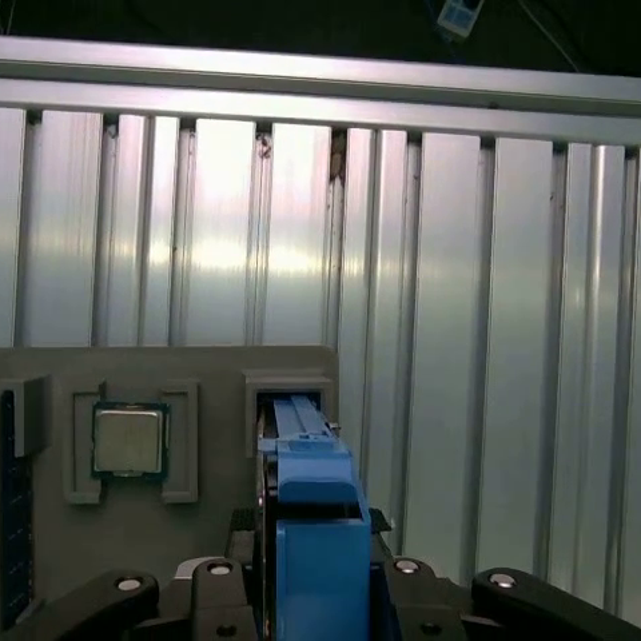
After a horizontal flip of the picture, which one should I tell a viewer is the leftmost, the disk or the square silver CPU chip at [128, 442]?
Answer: The disk.
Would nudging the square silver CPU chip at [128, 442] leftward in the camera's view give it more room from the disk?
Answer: Yes.
